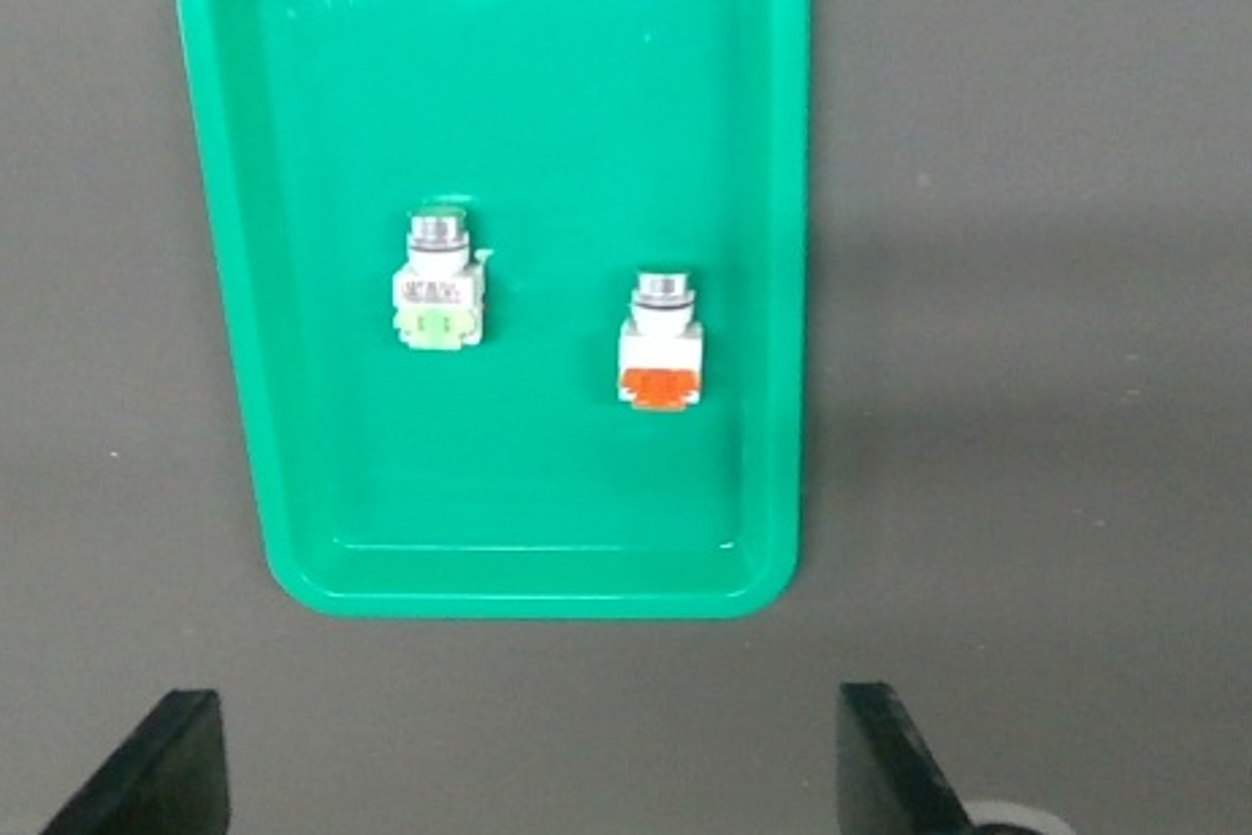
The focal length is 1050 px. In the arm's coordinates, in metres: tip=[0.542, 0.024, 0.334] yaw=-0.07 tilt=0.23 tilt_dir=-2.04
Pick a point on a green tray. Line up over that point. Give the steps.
Green tray: pixel (573, 69)
Going straight down, the gripper lands at: (642, 286)
Error right in the image: about -0.031 m
Error up in the image: about 0.094 m
Image right, in the arm's axes = (cos(yaw), sin(yaw)) = (cos(-0.07), sin(-0.07)) = (0.998, -0.070)
Image up, in the arm's axes = (-sin(yaw), cos(yaw)) = (0.070, 0.998)
Move = error right * image right + error up * image up = -0.031 * (0.998, -0.070) + 0.094 * (0.070, 0.998) = (-0.024, 0.096) m
New position = tip + move = (0.542, 0.024) + (-0.024, 0.096) = (0.518, 0.120) m
Distance to move = sqrt((-0.024)^2 + 0.096^2) = 0.099 m
Lined up before the move (within 0.02 m)? 0.099 >= 0.02, so no
